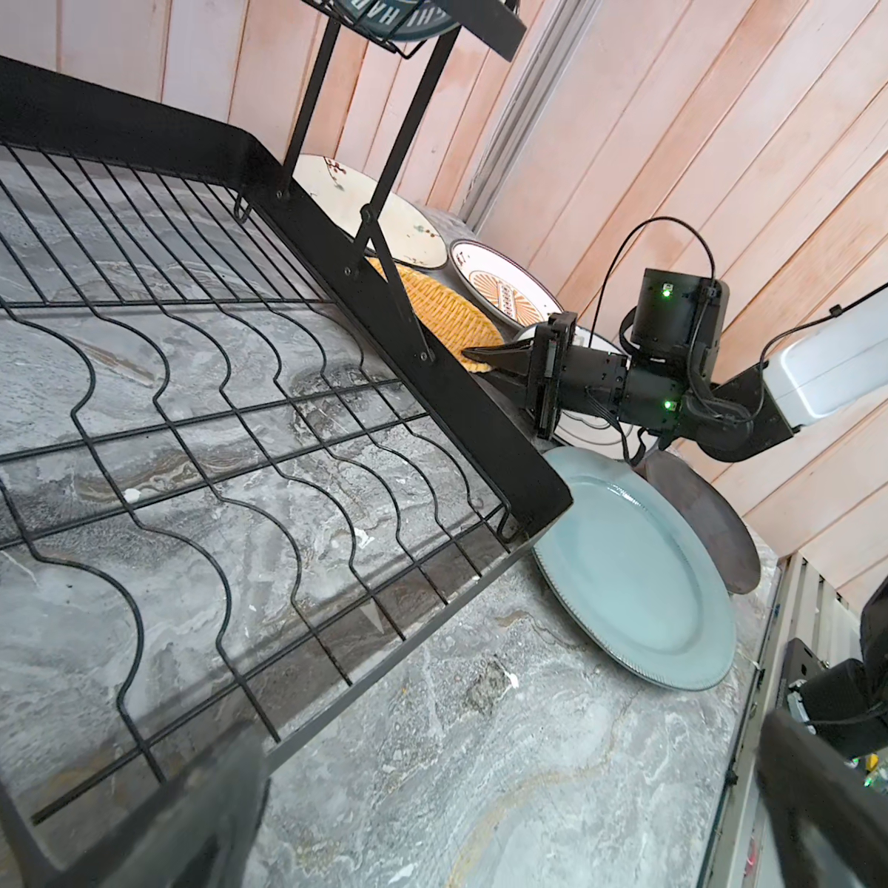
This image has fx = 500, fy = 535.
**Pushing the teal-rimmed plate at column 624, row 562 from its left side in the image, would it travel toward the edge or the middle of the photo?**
The edge

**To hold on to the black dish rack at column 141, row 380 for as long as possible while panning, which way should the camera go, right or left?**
Left

